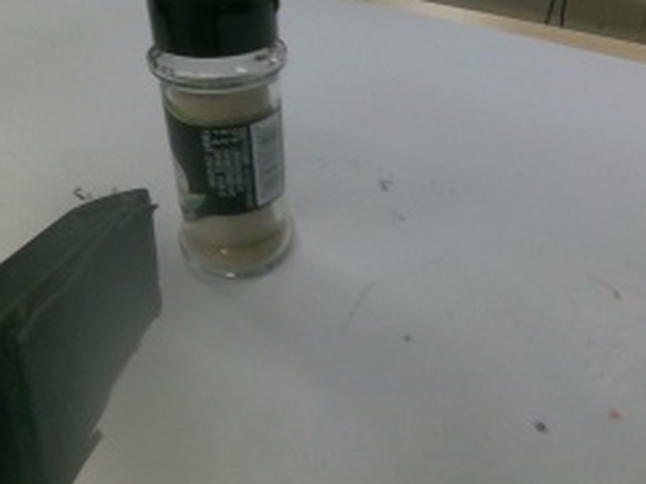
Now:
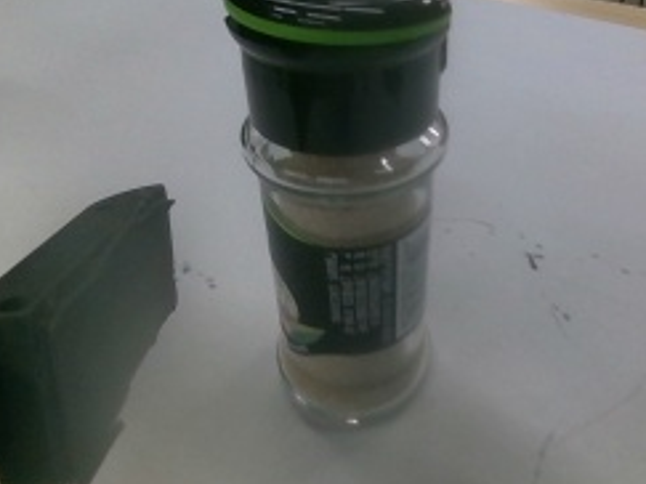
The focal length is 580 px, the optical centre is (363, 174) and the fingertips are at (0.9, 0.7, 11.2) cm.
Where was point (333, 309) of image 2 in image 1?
[209, 176]
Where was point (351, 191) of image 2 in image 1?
[217, 83]
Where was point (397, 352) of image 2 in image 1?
[262, 219]
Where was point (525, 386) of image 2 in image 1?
[361, 257]
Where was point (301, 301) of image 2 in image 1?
[189, 173]
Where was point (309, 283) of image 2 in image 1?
[193, 156]
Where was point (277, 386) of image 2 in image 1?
[179, 259]
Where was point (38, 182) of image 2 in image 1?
out of view
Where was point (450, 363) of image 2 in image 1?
[310, 245]
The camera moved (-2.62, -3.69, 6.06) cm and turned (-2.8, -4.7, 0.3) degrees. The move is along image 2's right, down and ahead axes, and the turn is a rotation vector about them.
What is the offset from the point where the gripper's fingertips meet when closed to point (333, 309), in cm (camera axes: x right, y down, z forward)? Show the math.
Same point in image 1: (209, 176)
Lens distortion: small
Without the rotation = (209, 176) rotated by (2.8, 4.7, -0.3) degrees = (259, 149)
Disparity in y = 149 - 309 = -160 px
Pixels from centre = 149 - 174 = -25 px
Depth = (focal length × move down - pixels from centre × move ahead) / disparity = (580 × (-3.69) - (-25) × 6.06) / (-160) = (-2140.2 - (-151.5)) / (-160) = -1988.7 / (-160) = 12.4 cm
Right of the camera = (x - centre x) × depth / focal length = (333 - 363) × 12.4 / 580 = -0.6 cm
Down from the camera = (y - centre y) × depth / focal length = (309 - 174) × 12.4 / 580 = 2.9 cm
Offset = (right, down, depth) - fingertips = (-0.6, 2.9, 12.4) - (0.9, 0.7, 11.2) = (-1.5, 2.2, 1.2) cm
Between the fingers? no
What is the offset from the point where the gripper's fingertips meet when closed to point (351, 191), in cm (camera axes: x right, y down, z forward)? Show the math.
Same point in image 1: (217, 83)
Lens distortion: small
Without the rotation = (217, 83) rotated by (2.8, 4.7, -0.3) degrees = (265, 56)
Disparity in y = 56 - 191 = -135 px
Pixels from centre = 56 - 174 = -118 px
Depth = (focal length × move down - pixels from centre × move ahead) / disparity = (580 × (-3.69) - (-118) × 6.06) / (-135) = (-2140.2 - (-715.08)) / (-135) = -1425.12 / (-135) = 10.6 cm
Right of the camera = (x - centre x) × depth / focal length = (351 - 363) × 10.6 / 580 = -0.2 cm
Down from the camera = (y - centre y) × depth / focal length = (191 - 174) × 10.6 / 580 = 0.3 cm
Offset = (right, down, depth) - fingertips = (-0.2, 0.3, 10.6) - (0.9, 0.7, 11.2) = (-1.1, -0.4, -0.6) cm
Between the fingers? yes
